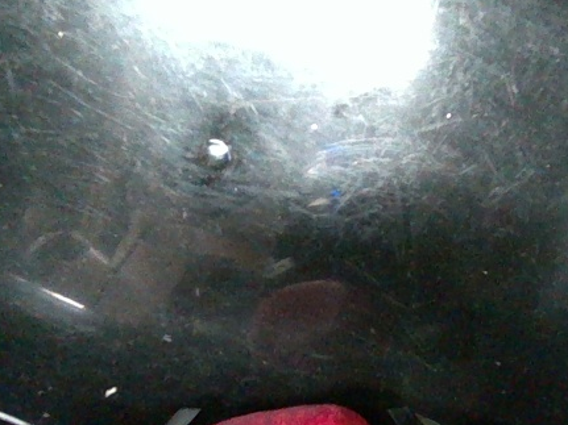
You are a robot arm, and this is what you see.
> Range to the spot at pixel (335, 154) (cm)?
14.6cm
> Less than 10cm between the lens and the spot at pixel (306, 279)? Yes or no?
no
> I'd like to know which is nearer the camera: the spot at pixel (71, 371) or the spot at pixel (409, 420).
the spot at pixel (409, 420)
